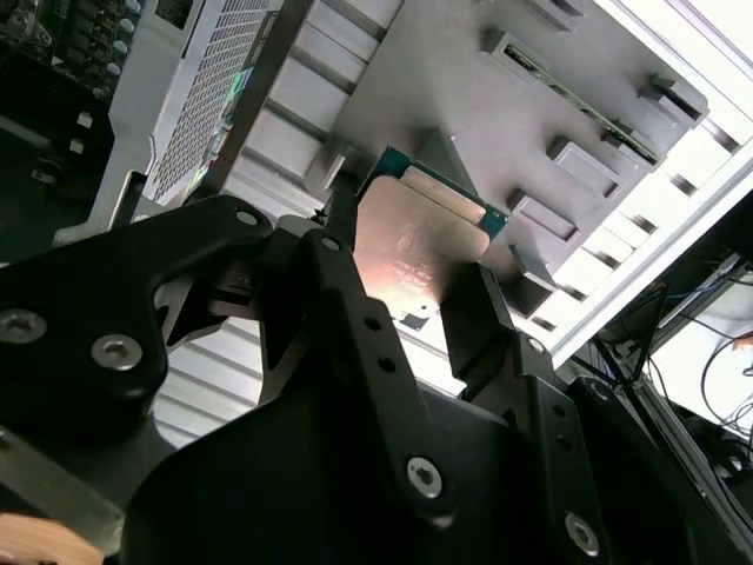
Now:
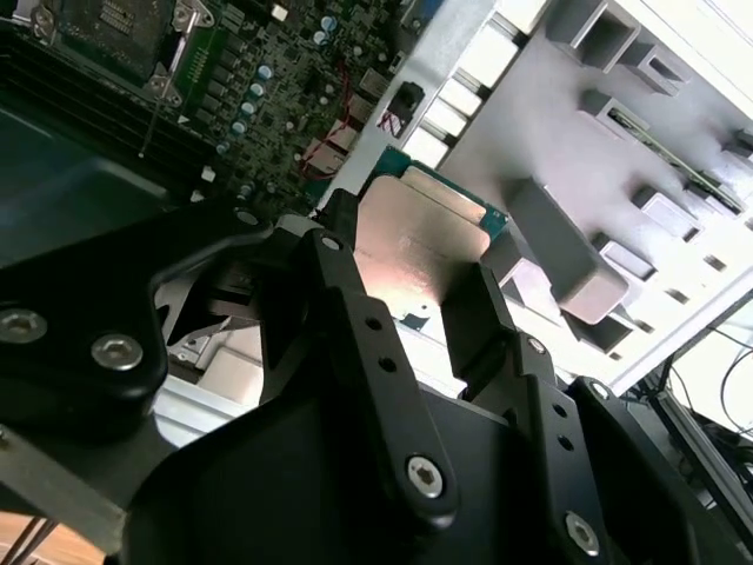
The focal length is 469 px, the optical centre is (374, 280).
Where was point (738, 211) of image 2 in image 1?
[654, 161]
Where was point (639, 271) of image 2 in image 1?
[560, 230]
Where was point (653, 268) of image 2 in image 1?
[575, 227]
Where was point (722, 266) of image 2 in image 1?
[652, 228]
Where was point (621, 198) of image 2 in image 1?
[536, 150]
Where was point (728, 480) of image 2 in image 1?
[705, 473]
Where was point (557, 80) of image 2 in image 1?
[454, 18]
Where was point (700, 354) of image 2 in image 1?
[678, 346]
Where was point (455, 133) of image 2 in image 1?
[353, 79]
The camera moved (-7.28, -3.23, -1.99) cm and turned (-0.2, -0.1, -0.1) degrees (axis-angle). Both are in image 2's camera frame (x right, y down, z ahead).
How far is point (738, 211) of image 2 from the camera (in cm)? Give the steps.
In image 1: (654, 161)
Lens distortion: small
Without the rotation = (654, 161) rotated by (0.2, 0.1, 0.1) degrees = (656, 160)
Disparity in x = 656 - 738 = -82 px
Pixels from centre = 656 - 374 = 282 px
Depth = (focal length * move right - pixels from centre * move ahead) / disparity = (469 * (-7.28) - 282 * (-1.99)) / (-82) = (-3414.32 - (-561.18)) / (-82) = -2853.14 / (-82) = 34.8 cm
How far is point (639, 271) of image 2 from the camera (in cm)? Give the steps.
In image 1: (560, 230)
Lens distortion: small
Without the rotation = (560, 230) rotated by (0.2, 0.1, 0.1) degrees = (561, 229)
Disparity in x = 561 - 639 = -78 px
Pixels from centre = 561 - 374 = 187 px
Depth = (focal length * move right - pixels from centre * move ahead) / disparity = (469 * (-7.28) - 187 * (-1.99)) / (-78) = (-3414.32 - (-372.13)) / (-78) = -3042.19 / (-78) = 39.0 cm
